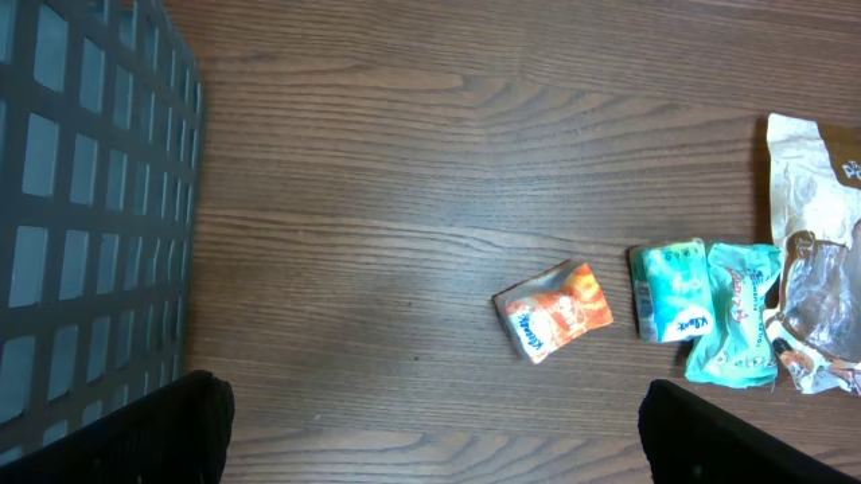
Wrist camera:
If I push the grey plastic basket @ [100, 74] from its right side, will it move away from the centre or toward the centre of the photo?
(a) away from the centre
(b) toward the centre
a
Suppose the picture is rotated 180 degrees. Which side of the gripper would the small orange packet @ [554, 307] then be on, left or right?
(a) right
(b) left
b
